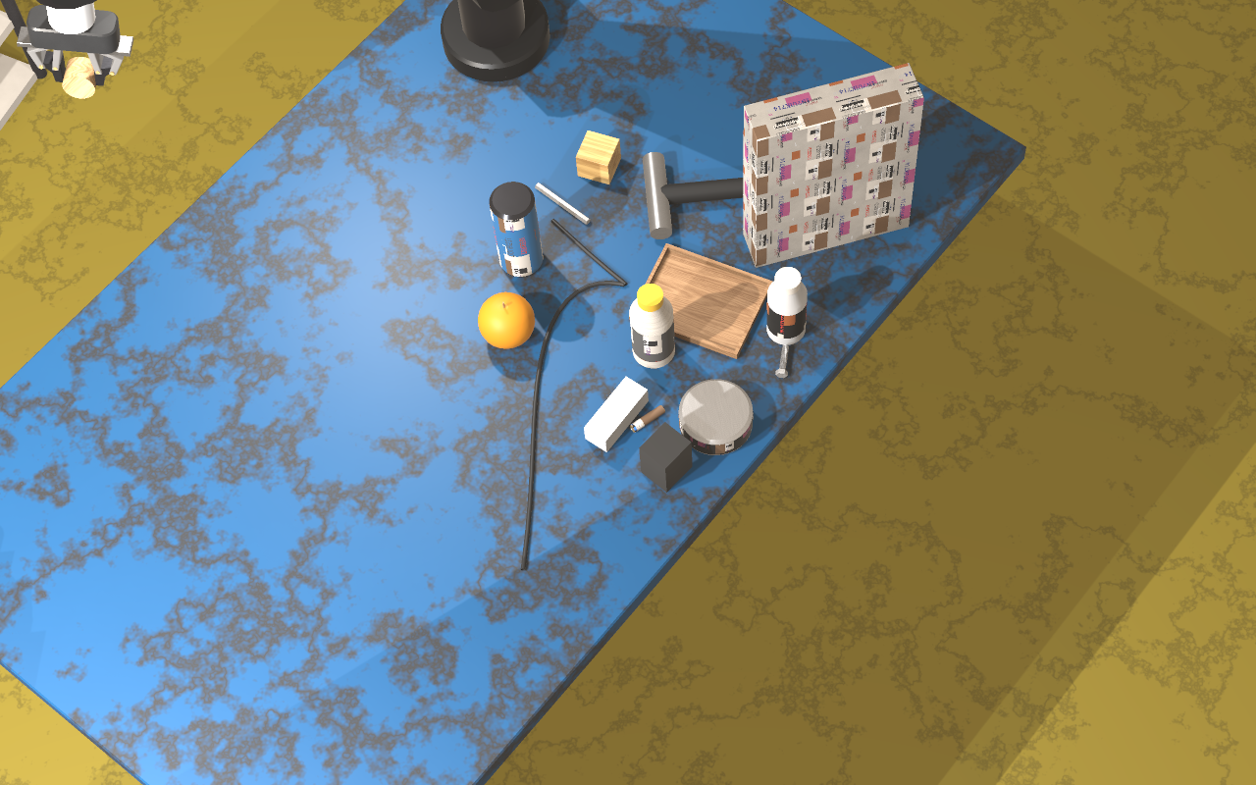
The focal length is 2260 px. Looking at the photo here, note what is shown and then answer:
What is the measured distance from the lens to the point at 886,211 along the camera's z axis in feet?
8.823

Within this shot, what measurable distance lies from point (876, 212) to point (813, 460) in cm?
87.0

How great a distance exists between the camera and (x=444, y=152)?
2.817m

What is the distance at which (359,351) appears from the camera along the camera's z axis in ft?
8.812

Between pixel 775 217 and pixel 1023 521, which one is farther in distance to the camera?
pixel 1023 521

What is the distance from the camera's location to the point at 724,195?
274.8cm

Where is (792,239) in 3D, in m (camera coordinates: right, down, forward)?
(0.195, -0.181, 2.684)

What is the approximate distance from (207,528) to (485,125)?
0.627 m

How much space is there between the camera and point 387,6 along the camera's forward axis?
155.62 inches

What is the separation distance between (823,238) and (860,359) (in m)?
0.893

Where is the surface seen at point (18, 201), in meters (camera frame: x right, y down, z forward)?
(-1.021, -0.319, 3.790)

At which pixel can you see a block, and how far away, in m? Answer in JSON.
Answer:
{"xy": [616, 414], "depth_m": 2.599}

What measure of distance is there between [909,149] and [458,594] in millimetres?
718

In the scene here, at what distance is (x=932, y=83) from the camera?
3823mm

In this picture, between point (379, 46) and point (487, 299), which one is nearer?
point (487, 299)

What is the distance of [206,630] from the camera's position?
2523 mm

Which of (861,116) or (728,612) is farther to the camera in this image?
(728,612)

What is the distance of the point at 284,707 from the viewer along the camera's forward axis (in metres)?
2.475
